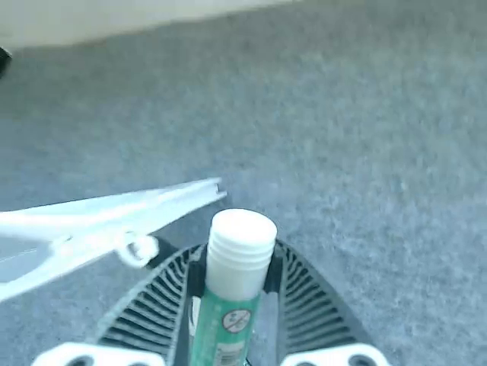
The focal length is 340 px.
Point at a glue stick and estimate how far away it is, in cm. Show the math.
Location: (233, 232)
Endpoints: (205, 285), (259, 294)
Size in pixels = sqrt((259 - 205)^2 + (294 - 285)^2) = 55 px
Physical size ≈ 1.9 cm
Distance from the camera = focal length * physical size / size in pixels = 340 * 1.9 / 55 = 11.7 cm
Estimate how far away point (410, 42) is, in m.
0.36
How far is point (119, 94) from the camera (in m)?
0.50
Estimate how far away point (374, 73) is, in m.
0.36
